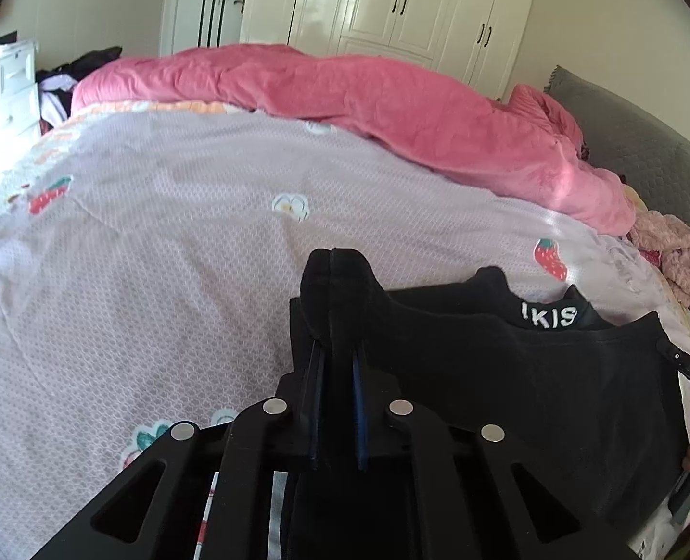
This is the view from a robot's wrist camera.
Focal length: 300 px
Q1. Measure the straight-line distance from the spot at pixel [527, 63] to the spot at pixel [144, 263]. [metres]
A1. 3.211

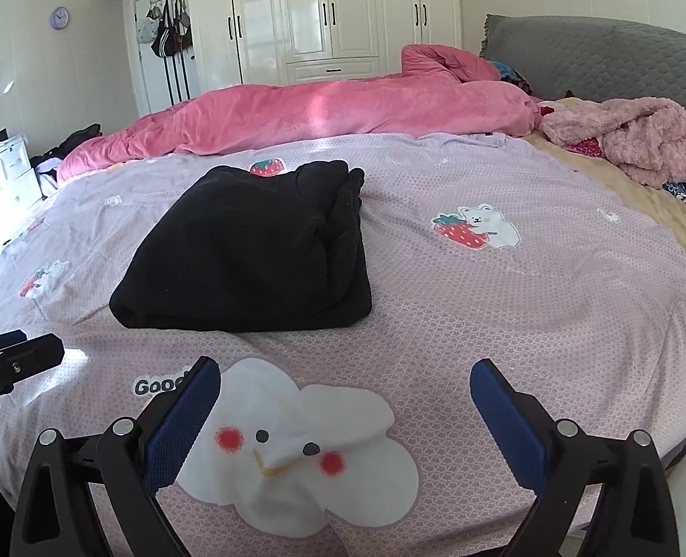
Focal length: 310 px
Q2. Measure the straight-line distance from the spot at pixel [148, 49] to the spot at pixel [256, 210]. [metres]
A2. 3.682

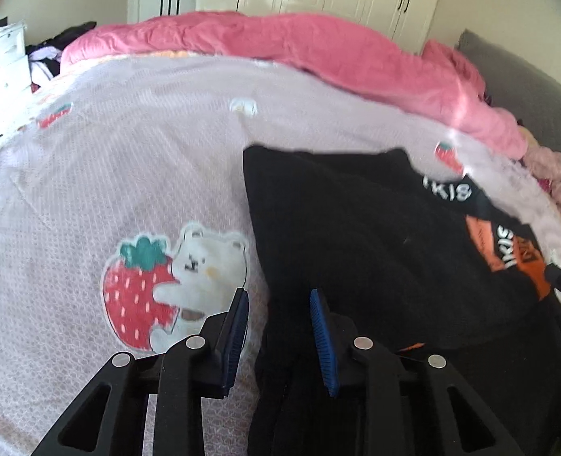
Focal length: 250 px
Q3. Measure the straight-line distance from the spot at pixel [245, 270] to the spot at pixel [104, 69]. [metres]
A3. 0.485

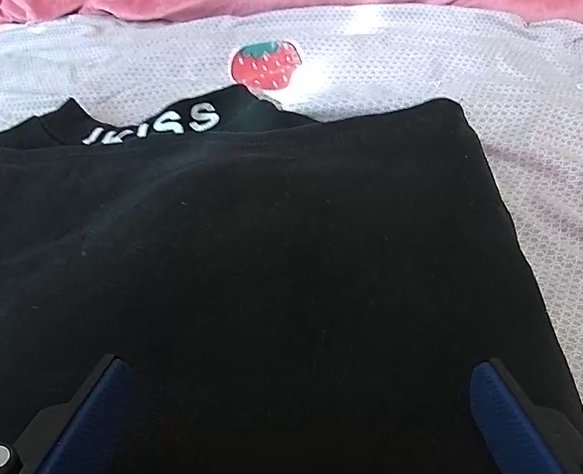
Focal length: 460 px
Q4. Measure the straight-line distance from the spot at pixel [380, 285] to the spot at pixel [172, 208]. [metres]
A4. 0.097

